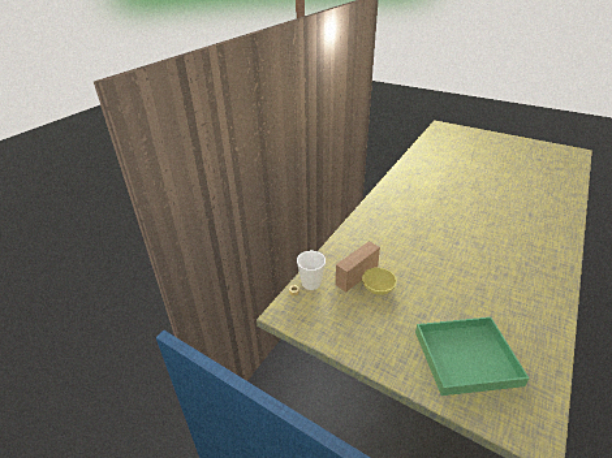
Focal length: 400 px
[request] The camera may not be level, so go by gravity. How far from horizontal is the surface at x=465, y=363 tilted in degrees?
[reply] 0 deg
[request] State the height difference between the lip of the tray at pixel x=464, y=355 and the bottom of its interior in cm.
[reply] 3 cm
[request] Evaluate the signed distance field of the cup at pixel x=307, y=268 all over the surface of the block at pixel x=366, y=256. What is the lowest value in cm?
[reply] 3 cm
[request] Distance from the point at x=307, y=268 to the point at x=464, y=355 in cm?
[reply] 44 cm
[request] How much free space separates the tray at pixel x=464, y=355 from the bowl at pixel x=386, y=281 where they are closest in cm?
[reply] 12 cm
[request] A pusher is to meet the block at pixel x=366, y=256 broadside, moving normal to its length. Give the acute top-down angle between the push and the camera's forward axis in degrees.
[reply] 44 deg
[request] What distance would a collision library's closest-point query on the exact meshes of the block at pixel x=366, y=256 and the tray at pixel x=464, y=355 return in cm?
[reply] 20 cm
